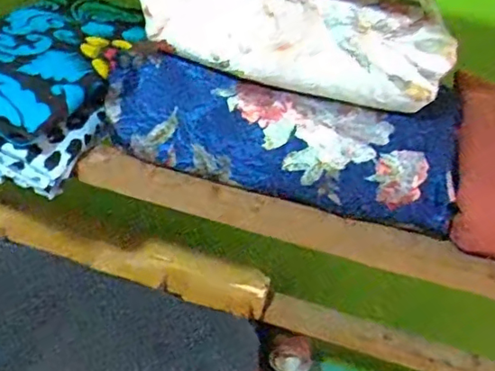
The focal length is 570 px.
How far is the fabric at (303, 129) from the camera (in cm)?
47.9
